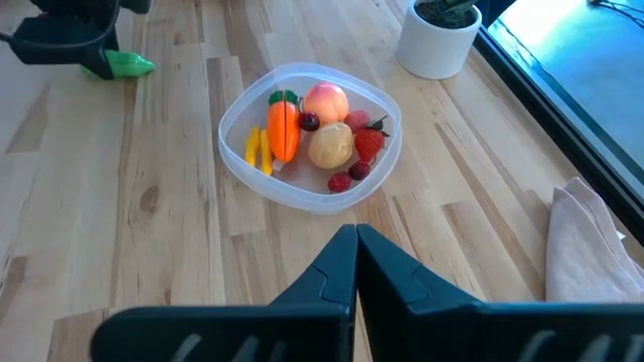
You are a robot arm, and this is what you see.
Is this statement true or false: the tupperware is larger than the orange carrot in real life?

true

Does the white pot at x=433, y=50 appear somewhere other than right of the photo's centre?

no

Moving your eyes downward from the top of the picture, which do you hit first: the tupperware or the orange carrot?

the orange carrot

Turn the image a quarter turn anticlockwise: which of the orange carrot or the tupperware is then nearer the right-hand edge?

the tupperware

